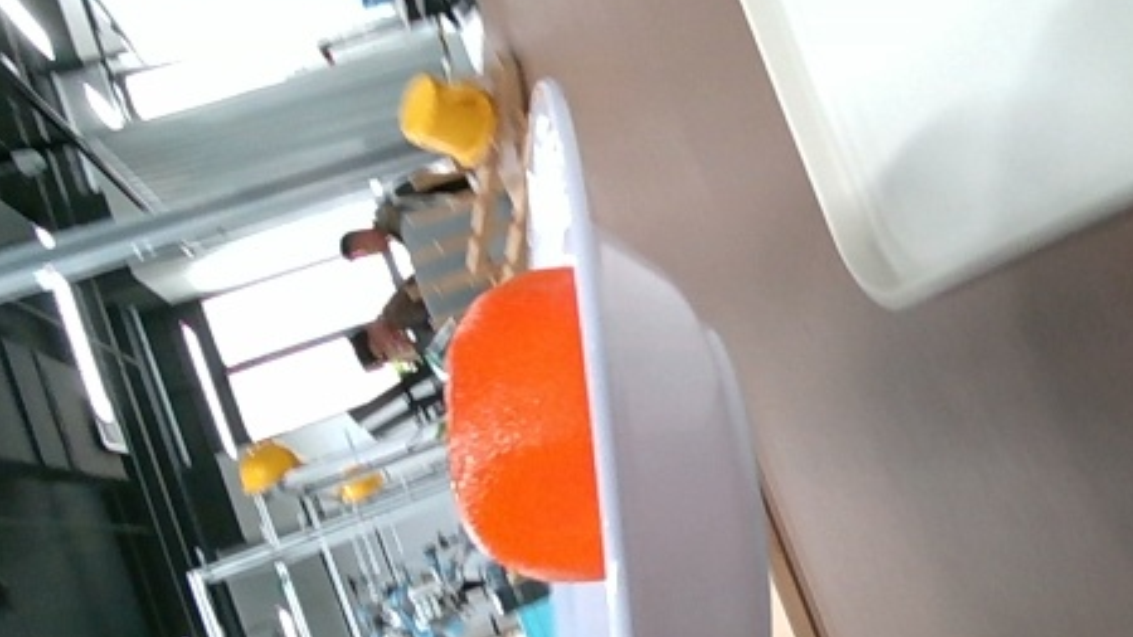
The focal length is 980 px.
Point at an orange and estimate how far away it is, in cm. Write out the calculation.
Pixel: (517, 386)
Opposite edges: (504, 283), (532, 574)
Size in pixels = sqrt((532 - 504)^2 + (574 - 283)^2) = 292 px
Real size ≈ 6.5 cm
Depth = focal length * real size / size in pixels = 980 * 6.5 / 292 = 21.8 cm
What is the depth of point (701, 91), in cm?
53.2
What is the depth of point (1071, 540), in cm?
34.5
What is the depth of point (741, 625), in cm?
19.1
